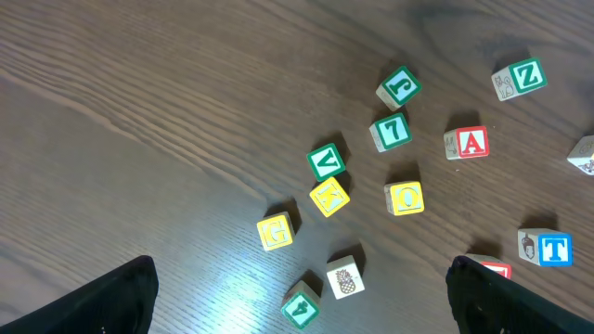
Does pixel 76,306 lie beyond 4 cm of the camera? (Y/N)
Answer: Y
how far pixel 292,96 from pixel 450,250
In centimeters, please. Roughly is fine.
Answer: approximately 24 cm
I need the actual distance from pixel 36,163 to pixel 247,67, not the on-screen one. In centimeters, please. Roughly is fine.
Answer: approximately 27 cm
